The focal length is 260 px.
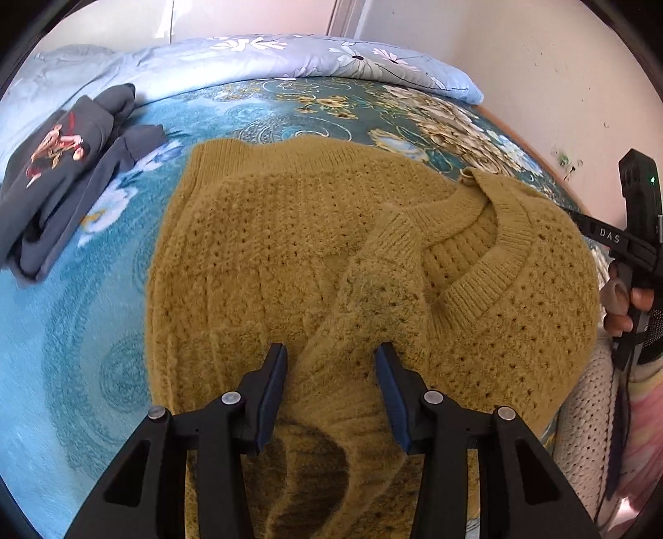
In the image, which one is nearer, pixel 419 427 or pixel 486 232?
pixel 419 427

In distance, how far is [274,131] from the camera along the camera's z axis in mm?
262

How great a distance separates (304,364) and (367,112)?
0.407 meters

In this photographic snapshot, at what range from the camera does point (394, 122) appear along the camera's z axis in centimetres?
35.1

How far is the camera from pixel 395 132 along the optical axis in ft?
1.073

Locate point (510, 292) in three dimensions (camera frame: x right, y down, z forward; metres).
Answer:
(0.103, 0.005, 0.119)

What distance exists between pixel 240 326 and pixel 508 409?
0.127 metres

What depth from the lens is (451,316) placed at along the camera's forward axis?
0.129m

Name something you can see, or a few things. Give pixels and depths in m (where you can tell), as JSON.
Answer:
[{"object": "mustard-yellow knitted sweater", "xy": [290, 249], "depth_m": 0.155}, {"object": "dark grey garment", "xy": [71, 183]}]

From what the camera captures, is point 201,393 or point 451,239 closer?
point 201,393

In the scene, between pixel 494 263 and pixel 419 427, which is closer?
pixel 419 427

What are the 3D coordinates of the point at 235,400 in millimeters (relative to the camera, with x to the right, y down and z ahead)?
(-31, 39, 73)

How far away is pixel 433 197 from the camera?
19.4 centimetres

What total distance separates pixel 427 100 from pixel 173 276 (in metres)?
0.715

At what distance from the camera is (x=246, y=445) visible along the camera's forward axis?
2.39 inches

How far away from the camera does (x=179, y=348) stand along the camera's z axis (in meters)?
0.111

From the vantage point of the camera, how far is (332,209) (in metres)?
0.177

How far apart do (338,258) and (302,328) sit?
51 millimetres
